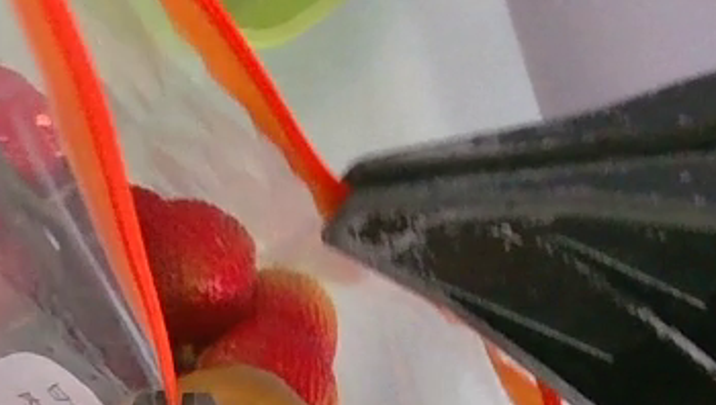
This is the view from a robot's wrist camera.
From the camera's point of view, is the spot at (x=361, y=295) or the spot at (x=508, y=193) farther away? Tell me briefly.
Looks like the spot at (x=361, y=295).
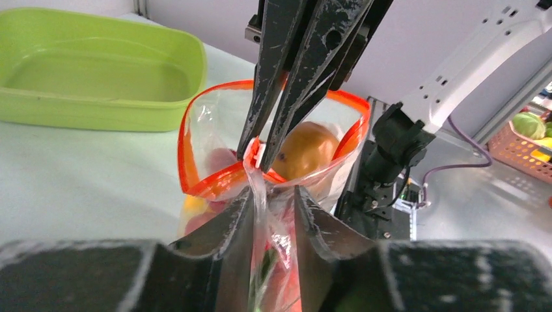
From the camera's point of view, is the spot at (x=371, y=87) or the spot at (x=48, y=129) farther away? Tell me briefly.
Looks like the spot at (x=371, y=87).
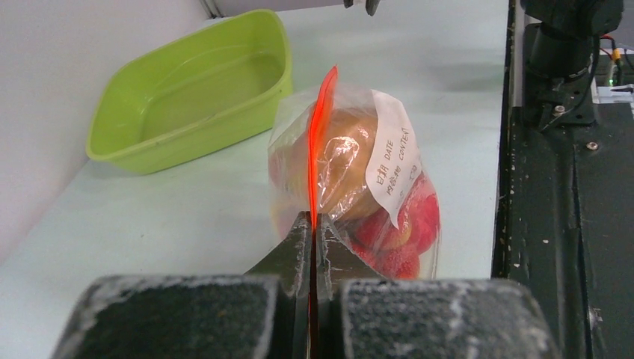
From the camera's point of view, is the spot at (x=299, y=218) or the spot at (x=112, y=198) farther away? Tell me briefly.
Looks like the spot at (x=112, y=198).
